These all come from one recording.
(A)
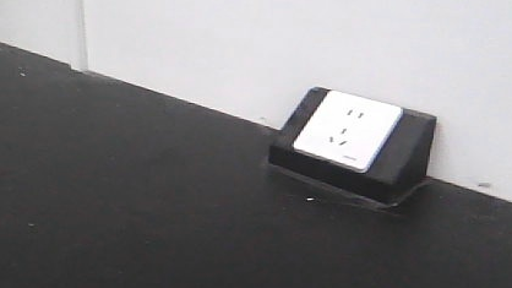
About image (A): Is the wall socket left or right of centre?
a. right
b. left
a
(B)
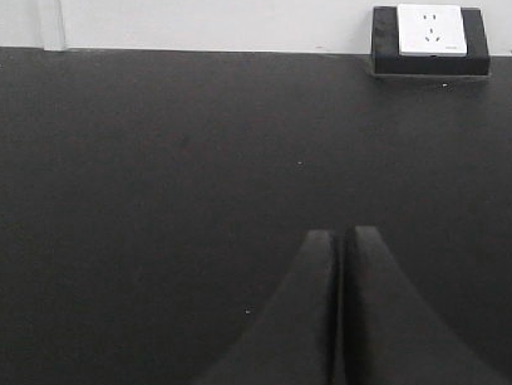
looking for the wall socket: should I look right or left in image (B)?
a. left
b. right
b
